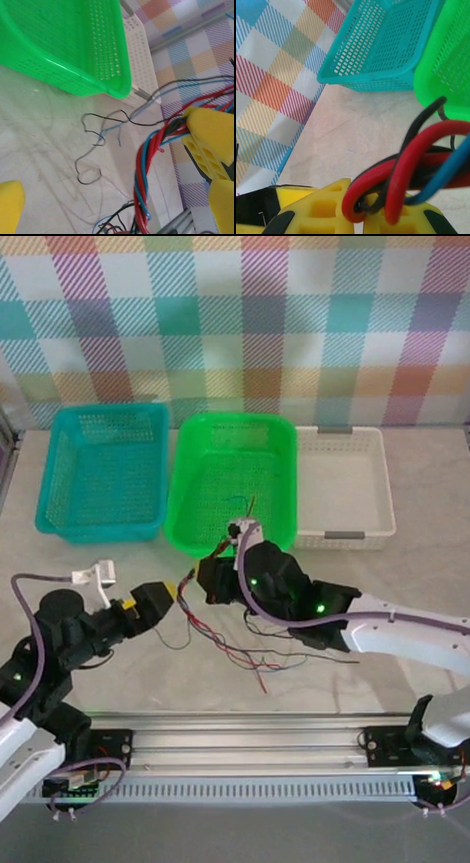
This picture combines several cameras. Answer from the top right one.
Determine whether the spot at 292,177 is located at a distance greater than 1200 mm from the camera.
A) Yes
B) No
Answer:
B) No
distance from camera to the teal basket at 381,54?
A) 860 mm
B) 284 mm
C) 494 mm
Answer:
C) 494 mm
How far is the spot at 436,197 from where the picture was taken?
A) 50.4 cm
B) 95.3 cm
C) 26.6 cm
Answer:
C) 26.6 cm
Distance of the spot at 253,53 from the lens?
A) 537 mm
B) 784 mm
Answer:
A) 537 mm
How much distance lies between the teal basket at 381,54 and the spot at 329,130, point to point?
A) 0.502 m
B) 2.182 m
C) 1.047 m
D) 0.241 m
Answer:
D) 0.241 m
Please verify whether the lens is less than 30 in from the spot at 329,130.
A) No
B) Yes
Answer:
B) Yes
